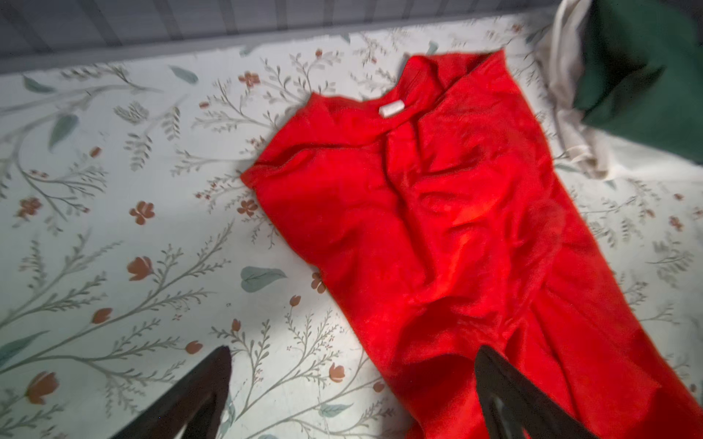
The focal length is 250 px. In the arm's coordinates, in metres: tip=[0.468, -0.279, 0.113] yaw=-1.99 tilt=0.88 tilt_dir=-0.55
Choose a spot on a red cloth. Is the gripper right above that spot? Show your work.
Red cloth: pixel (421, 202)
Spot straight below the gripper: (329, 348)
Error right in the picture ~ 0.076 m
Error up in the picture ~ 0.107 m
Picture right, in the arm's axes = (cos(yaw), sin(yaw)) = (cos(-1.99), sin(-1.99)) = (-0.407, -0.913)
Picture up, in the arm's axes = (-sin(yaw), cos(yaw)) = (0.913, -0.407)
Move = error right * picture right + error up * picture up = 0.076 * (-0.407, -0.913) + 0.107 * (0.913, -0.407) = (0.067, -0.113) m
Goal = tip + move = (0.468, -0.279) + (0.067, -0.113) = (0.535, -0.392) m
Distance to move = sqrt(0.067**2 + (-0.113)**2) = 0.131 m
Lined up (within 0.02 m)? 0.131 >= 0.02, so no
